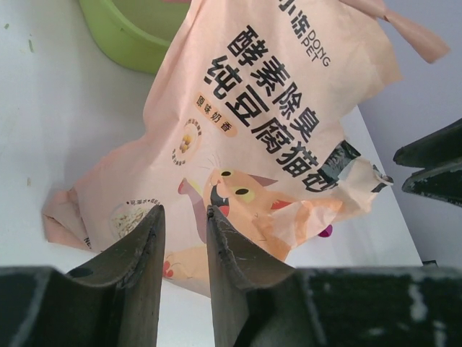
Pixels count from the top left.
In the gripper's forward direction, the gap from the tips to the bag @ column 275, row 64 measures five inches.
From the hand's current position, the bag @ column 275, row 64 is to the right.
